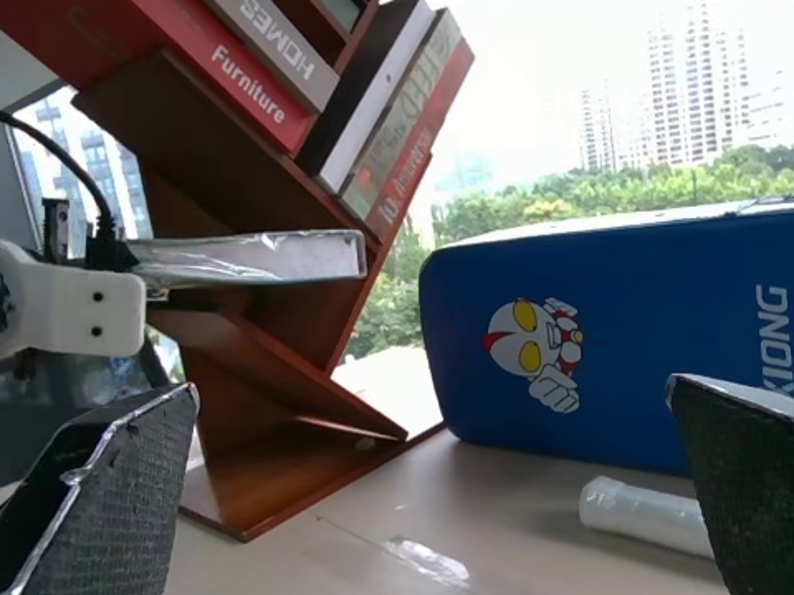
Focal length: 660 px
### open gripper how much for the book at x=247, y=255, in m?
0.031

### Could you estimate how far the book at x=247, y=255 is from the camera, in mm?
405

